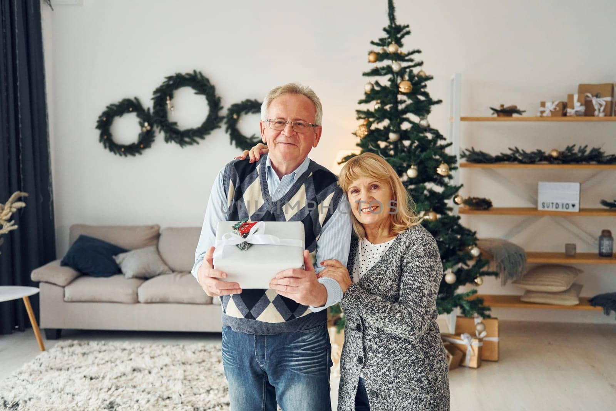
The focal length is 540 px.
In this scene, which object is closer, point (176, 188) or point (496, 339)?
point (496, 339)

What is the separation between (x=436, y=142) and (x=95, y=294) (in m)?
2.67

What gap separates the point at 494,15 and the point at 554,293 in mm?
2287

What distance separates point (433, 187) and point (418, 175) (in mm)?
1275

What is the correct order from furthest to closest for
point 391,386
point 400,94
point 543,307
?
point 543,307 → point 400,94 → point 391,386

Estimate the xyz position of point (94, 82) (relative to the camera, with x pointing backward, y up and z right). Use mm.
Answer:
(-4773, 1083, -1878)

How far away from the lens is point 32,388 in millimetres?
3154

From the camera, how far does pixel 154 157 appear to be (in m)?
4.80

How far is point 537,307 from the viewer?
4184 millimetres

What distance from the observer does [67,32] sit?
15.6 feet

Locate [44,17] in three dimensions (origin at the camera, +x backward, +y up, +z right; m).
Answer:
(-4.68, 1.62, -2.28)

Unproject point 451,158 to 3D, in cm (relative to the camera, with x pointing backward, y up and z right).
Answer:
(-329, 28, 87)

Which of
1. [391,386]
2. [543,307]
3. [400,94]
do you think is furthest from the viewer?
[543,307]

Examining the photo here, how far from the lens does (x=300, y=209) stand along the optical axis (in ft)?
4.93

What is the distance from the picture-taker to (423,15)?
4508 mm

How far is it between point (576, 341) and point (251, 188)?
356 centimetres

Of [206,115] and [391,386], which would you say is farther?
[206,115]

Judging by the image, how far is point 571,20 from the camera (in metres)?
4.41

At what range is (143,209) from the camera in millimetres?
4871

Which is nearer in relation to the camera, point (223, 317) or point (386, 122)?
point (223, 317)

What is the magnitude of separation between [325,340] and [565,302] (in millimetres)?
3231

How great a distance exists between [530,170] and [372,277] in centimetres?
341

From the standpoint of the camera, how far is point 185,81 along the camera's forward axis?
4684 mm
